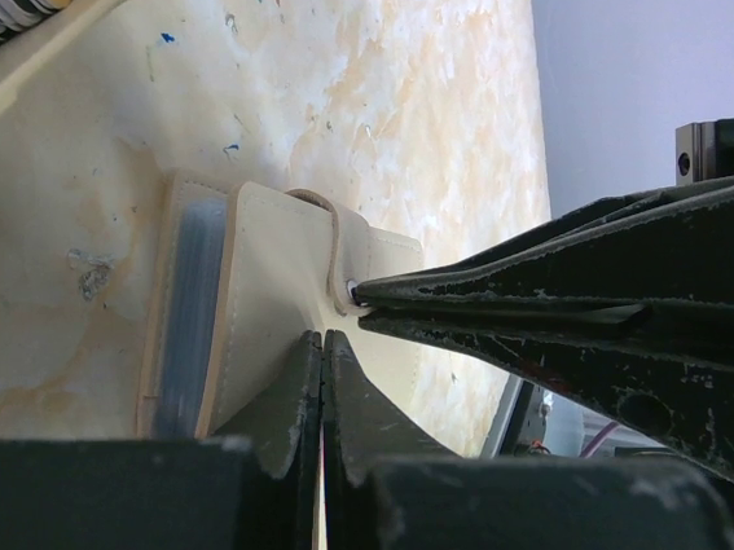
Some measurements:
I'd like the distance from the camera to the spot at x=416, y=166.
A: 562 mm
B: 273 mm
B: 273 mm
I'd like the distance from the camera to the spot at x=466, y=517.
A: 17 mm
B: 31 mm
B: 31 mm
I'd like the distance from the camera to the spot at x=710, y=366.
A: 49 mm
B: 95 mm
B: 95 mm
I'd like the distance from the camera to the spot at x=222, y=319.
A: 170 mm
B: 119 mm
B: 119 mm
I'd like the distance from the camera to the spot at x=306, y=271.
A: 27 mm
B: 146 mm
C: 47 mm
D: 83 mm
B: 146 mm
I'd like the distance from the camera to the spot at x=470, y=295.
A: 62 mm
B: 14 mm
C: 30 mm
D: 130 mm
D: 130 mm
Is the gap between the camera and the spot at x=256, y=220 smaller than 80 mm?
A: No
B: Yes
A: No
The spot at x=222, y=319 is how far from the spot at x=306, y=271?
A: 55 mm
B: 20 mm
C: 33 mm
C: 33 mm
